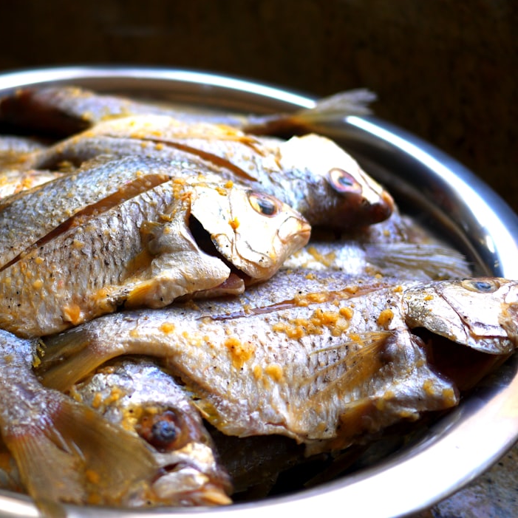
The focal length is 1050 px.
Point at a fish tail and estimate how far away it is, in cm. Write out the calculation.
Position in the image: (77, 458)
Opposite edges: (10, 451), (155, 465)
Span in pixels = √((155 − 10)² + (465 − 451)²) = 146 px
Actual span ≈ 4.4 cm
Distance = focal length × actual span ÷ span in pixels = 1050 × 4.4 ÷ 146 = 31.6 cm
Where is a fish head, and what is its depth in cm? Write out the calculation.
Position in the image: (161, 433)
Opposite edges: (109, 363), (214, 505)
Span in pixels = √((214 − 109)² + (505 − 363)²) = 177 px
Actual span ≈ 5.5 cm
Distance = focal length × actual span ÷ span in pixels = 1050 × 5.5 ÷ 177 = 32.6 cm
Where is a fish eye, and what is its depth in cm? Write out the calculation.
Position in the image: (161, 430)
Opposite edges: (139, 420), (183, 443)
Span in pixels = √((183 − 139)² + (443 − 420)²) = 50 px
Actual span ≈ 1.5 cm
Distance = focal length × actual span ÷ span in pixels = 1050 × 1.5 ÷ 50 = 31.5 cm
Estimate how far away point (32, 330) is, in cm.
35.8
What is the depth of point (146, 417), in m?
0.326
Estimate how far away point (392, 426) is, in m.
0.353
